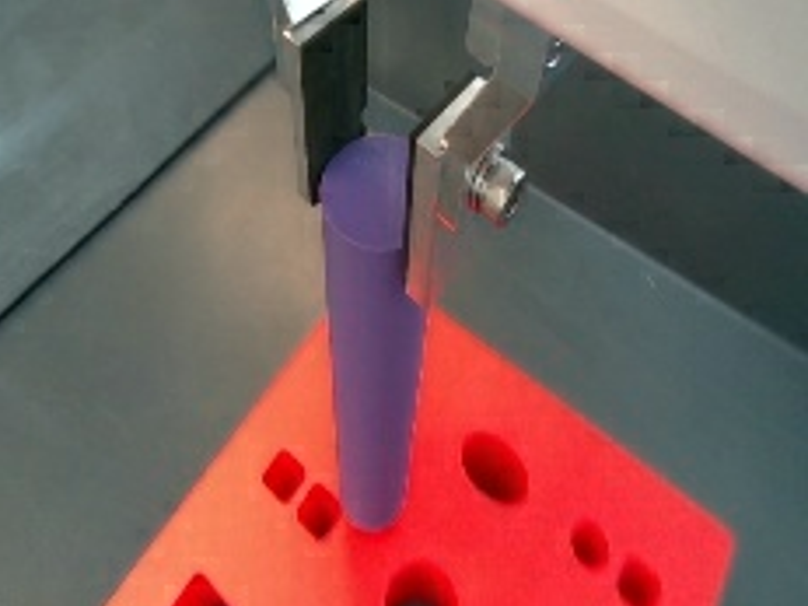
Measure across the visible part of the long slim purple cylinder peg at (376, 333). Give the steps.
Actual span ~ 2.7 cm
Endpoints: (329, 337), (420, 330)
Span in the image = sqrt((420 - 329)**2 + (337 - 330)**2) = 91 px
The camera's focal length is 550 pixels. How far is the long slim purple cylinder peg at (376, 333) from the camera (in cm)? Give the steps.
Depth = focal length * actual span / span in the image = 550 * 2.7 / 91 = 16.3 cm
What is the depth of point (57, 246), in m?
0.422
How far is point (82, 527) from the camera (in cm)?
33.1
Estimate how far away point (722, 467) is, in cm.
33.1
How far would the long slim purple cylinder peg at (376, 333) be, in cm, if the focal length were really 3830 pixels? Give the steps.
Depth = focal length * actual span / span in the image = 3830 * 2.7 / 91 = 113.6 cm
